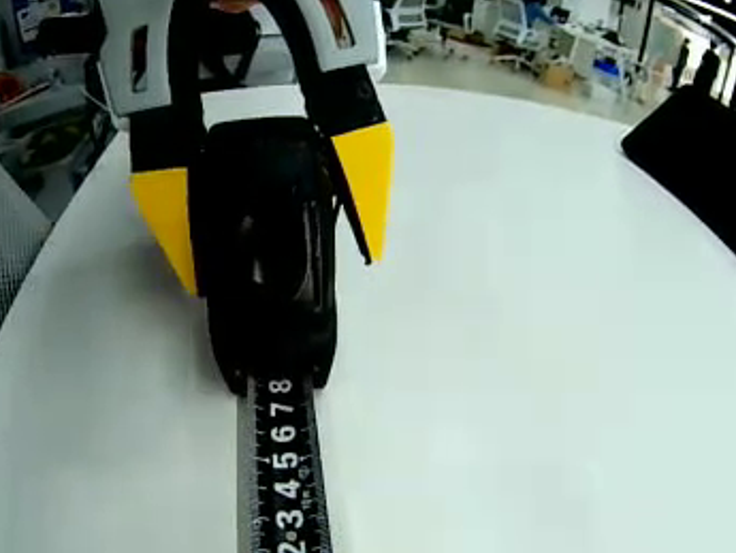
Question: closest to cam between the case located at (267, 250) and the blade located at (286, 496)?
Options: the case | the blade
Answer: the blade

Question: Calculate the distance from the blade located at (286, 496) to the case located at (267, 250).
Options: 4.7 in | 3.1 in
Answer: 3.1 in

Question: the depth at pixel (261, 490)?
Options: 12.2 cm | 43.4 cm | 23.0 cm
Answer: 12.2 cm

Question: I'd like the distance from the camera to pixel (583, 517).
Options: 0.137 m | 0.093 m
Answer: 0.137 m

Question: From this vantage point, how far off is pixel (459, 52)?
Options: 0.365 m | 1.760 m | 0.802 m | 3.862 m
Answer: 3.862 m

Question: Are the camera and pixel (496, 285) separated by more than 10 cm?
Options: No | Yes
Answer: Yes

